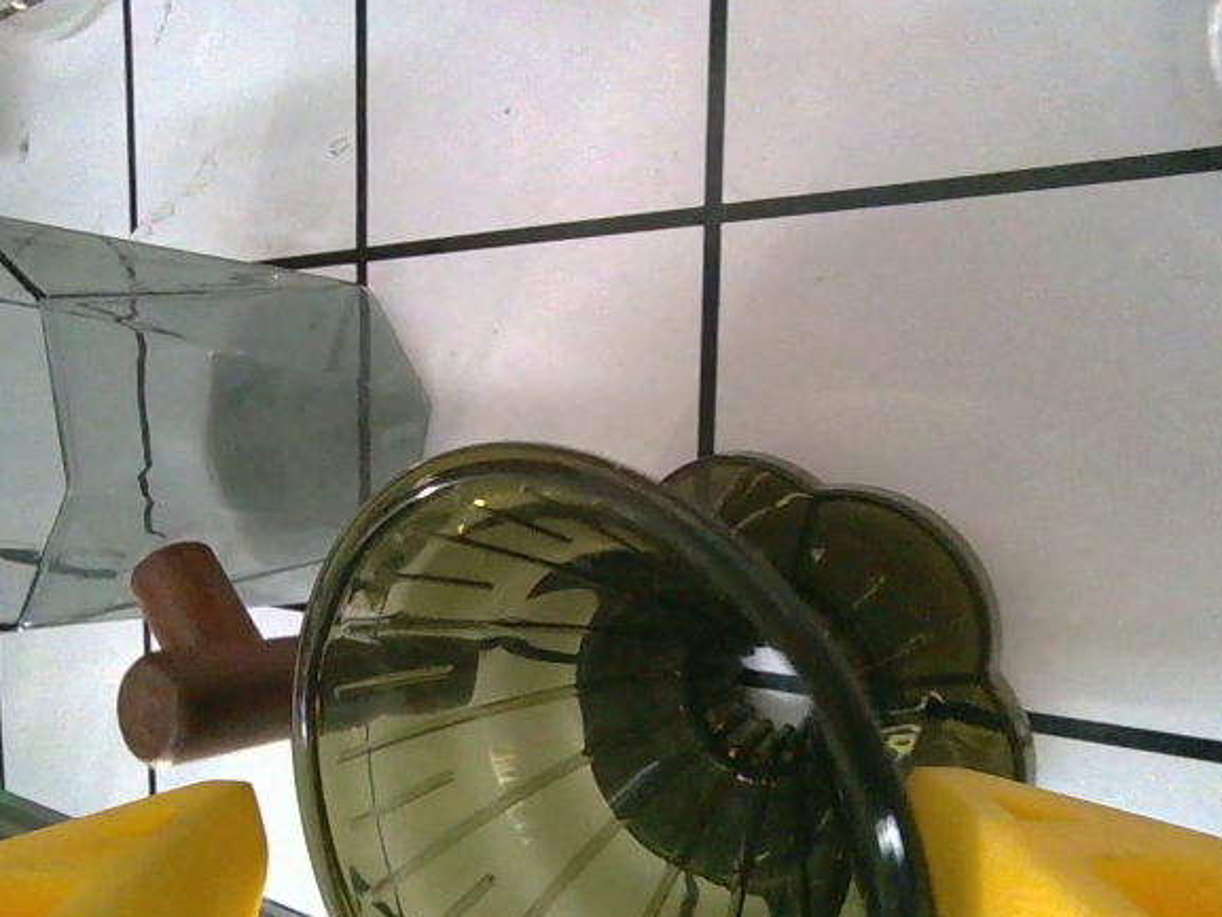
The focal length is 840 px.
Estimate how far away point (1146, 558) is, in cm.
14.6
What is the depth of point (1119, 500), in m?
0.147
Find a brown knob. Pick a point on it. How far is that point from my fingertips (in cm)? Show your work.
Where the fingertips would meet: at (577, 819), depth ≈ 9.3 cm
Brown knob: at (189, 704), depth ≈ 13.6 cm
Ahead = object depth - fingertip depth = 13.6 - 9.3 = 4.3 cm
Right of the fingertips ≈ -6.2 cm
Down from the fingertips ≈ -0.3 cm
Total distance = sqrt(ahead^2 + right^2 + down^2) = sqrt(4.3^2 + (-6.2)^2 + (-0.3)^2) = 7.6 cm
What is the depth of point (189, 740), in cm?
13.6
